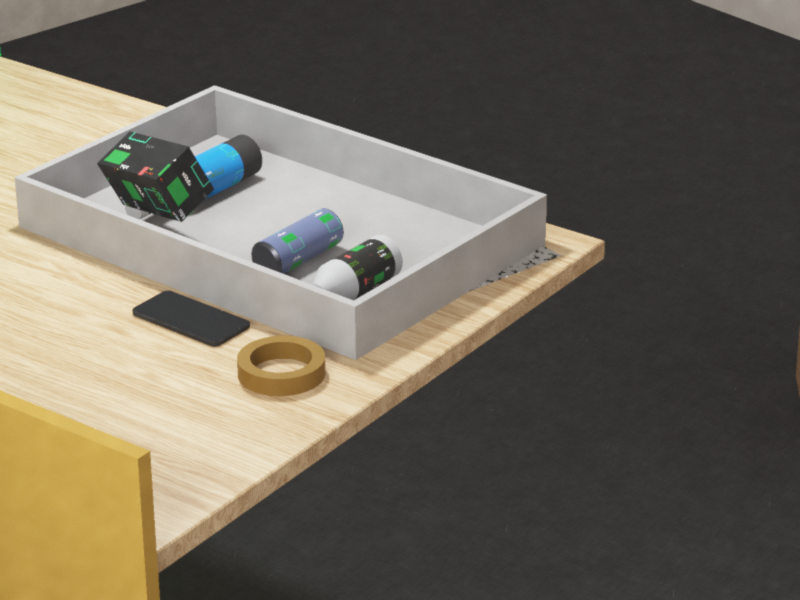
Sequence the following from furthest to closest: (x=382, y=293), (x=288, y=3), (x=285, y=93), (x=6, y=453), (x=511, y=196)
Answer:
(x=288, y=3), (x=285, y=93), (x=511, y=196), (x=382, y=293), (x=6, y=453)

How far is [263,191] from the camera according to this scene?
134.99 inches

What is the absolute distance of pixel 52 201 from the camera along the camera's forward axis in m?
3.27

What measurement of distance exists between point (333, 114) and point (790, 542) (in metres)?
2.07

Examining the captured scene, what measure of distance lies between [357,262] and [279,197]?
1.088 feet

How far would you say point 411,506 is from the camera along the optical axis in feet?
14.54

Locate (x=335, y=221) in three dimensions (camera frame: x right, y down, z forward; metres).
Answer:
(-0.086, -0.104, 3.244)

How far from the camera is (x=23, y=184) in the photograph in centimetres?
329.9

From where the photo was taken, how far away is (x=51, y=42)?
6.41 meters

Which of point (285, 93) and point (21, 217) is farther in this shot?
point (285, 93)

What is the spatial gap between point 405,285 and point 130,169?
1.395 ft

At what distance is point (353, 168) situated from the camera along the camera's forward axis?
11.303 feet

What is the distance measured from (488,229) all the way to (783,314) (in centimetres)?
202.9

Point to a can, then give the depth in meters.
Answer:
(299, 241), 3.193 meters

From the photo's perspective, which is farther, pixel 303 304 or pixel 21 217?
pixel 21 217

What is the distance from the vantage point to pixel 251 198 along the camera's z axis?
3.41 m

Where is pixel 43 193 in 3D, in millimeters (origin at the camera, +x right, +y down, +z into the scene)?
(-479, -143, 3279)

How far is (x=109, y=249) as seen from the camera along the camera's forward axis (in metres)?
3.23
